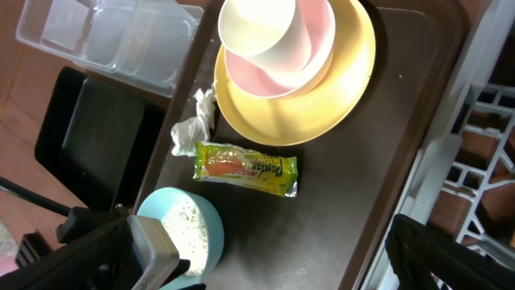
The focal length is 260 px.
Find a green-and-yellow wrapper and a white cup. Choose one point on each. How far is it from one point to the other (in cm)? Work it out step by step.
Green-and-yellow wrapper: at (229, 164), depth ≈ 31.3 cm
White cup: at (261, 25), depth ≈ 23.1 cm
Gap across the image ≈ 13.5 cm
Depth gap = 31.3 − 23.1 = 8.2 cm
Distance = √(gap across the image² + depth gap²) = √(13.5² + 8.2²) = 15.8 cm
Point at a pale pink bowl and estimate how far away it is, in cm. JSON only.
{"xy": [263, 84], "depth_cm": 29.3}
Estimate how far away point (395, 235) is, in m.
0.091
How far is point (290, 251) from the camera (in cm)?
27.4
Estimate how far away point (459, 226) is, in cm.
20.4
